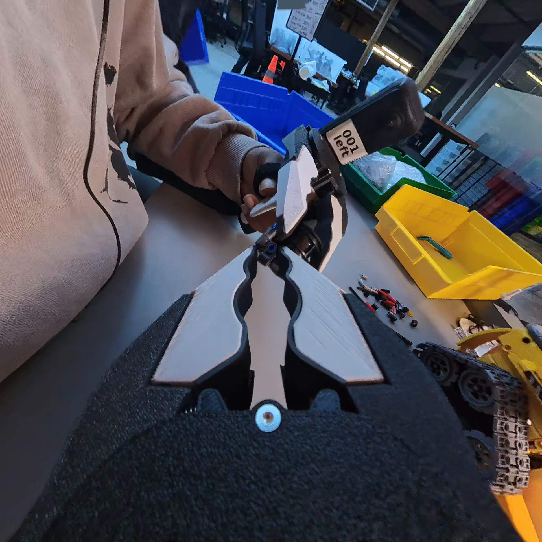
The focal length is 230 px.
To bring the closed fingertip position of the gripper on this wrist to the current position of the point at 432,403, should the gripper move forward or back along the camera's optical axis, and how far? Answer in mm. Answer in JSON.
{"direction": "back", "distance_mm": 94}

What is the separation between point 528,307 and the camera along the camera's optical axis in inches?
98.32

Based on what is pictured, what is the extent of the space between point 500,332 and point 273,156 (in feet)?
0.965

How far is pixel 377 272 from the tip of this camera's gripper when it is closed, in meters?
0.299

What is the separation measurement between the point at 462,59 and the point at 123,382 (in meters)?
7.876

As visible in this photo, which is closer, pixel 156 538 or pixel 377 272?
pixel 156 538

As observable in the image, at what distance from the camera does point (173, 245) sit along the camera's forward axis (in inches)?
9.91

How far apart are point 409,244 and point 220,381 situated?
0.445 metres

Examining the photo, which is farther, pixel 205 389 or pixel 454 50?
pixel 454 50

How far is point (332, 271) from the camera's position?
1.118 feet

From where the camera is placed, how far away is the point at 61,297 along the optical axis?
5.45 inches

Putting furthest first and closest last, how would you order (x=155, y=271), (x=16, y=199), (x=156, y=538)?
(x=155, y=271) > (x=16, y=199) > (x=156, y=538)

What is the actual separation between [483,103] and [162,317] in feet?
22.532

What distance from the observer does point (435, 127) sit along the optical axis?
2.899m

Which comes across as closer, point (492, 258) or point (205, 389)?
point (205, 389)

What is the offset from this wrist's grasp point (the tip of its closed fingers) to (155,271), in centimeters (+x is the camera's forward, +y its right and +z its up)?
(6.9, -11.3, -1.5)

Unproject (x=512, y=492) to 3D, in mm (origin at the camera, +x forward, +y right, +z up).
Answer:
(182, 194, -178)

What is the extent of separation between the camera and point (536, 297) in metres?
2.869

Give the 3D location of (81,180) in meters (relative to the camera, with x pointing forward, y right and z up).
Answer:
(0.151, -0.126, 0.060)

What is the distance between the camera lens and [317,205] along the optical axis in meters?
0.212

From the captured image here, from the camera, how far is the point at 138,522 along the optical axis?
3.8 centimetres

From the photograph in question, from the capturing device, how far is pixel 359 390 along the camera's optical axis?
6.1 cm

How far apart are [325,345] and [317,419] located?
0.081 feet

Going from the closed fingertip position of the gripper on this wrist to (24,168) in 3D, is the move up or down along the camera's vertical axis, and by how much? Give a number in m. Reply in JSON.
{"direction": "up", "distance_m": 0.036}

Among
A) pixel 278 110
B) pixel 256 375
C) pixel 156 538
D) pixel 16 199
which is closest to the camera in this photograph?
pixel 156 538

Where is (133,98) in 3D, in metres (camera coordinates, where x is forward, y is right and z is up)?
(0.264, -0.159, 0.199)

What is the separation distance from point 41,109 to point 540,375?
380 mm
